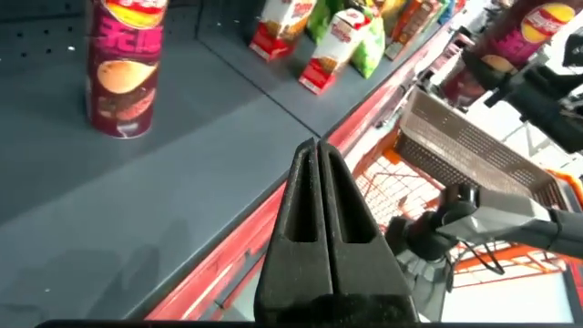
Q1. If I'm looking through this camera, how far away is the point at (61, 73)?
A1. 34.5 centimeters.

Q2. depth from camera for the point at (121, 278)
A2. 22.8 centimeters, roughly.

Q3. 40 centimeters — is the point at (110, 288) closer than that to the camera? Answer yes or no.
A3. yes

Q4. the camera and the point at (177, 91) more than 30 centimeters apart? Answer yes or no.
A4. yes

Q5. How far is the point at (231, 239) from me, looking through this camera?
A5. The depth is 30.9 centimeters.

